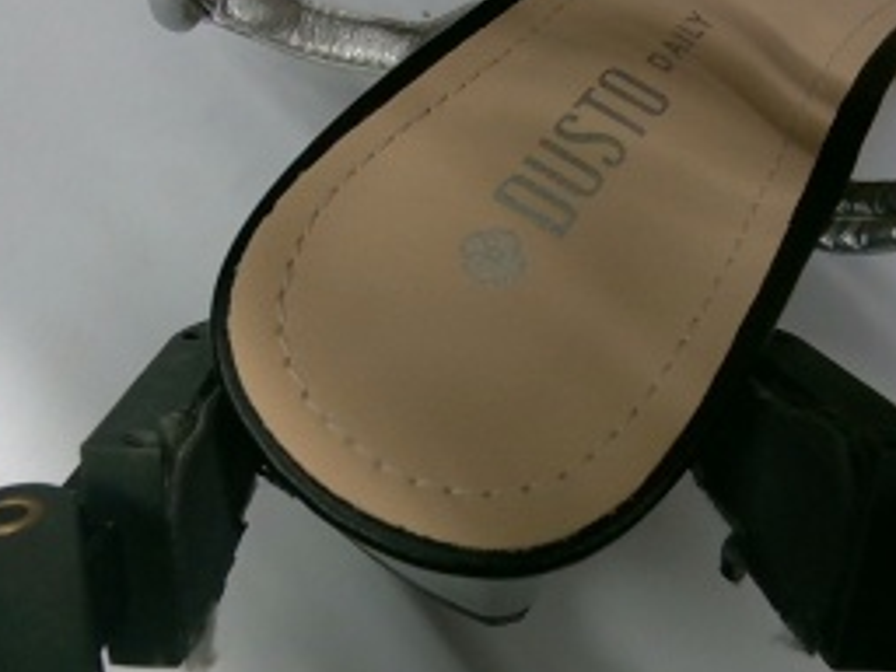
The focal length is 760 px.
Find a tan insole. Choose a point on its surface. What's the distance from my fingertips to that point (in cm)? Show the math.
Where the fingertips would meet: at (468, 362), depth ~ 11.2 cm
Tan insole: at (505, 264), depth ~ 8.0 cm
Ahead = object depth - fingertip depth = 8.0 - 11.2 = -3.2 cm
Right of the fingertips ~ 0.1 cm
Down from the fingertips ~ -1.2 cm
Total distance = sqrt(ahead**2 + right**2 + down**2) = sqrt((-3.2)**2 + 0.1**2 + (-1.2)**2) = 3.4 cm
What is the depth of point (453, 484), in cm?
6.9
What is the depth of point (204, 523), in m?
0.076
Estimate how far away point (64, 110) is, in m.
0.164
